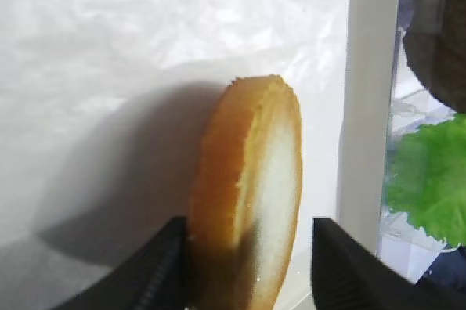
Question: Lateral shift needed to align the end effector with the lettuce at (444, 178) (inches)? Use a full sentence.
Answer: I need to move sideways to line up with the lettuce at (444, 178), and the move is 5.7 in to the right.

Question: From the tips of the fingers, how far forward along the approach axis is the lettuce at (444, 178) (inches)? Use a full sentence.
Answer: Ignoring sideways offset, the lettuce at (444, 178) is ahead of the fingertips along the tool axis by 6.2 in.

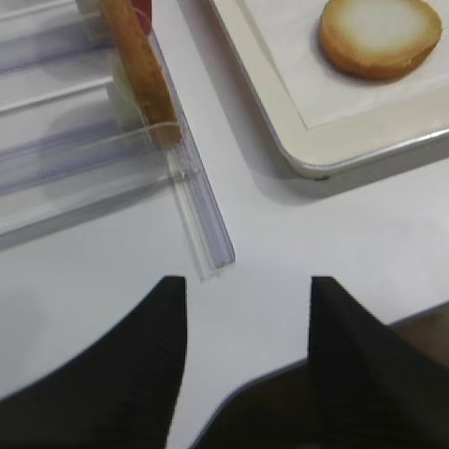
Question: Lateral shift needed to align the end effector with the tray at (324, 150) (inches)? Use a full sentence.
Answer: I need to move sideways to line up with the tray at (324, 150), and the move is 2.3 in to the right.

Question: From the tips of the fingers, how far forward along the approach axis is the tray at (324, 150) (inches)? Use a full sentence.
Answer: Ignoring sideways offset, the tray at (324, 150) is ahead of the fingertips along the tool axis by 8.9 in.

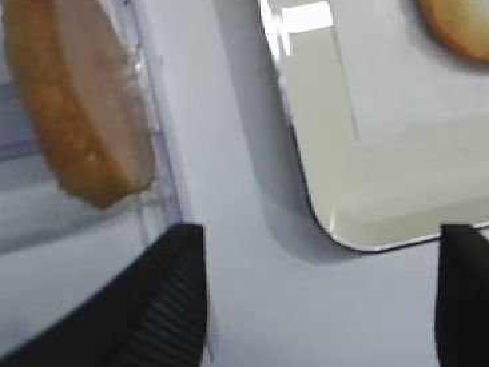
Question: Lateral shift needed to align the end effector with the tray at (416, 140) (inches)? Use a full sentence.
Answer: I need to move sideways to line up with the tray at (416, 140), and the move is 1.9 in to the right.

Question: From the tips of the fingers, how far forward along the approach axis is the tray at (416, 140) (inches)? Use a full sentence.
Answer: Ignoring sideways offset, the tray at (416, 140) is ahead of the fingertips along the tool axis by 7.5 in.

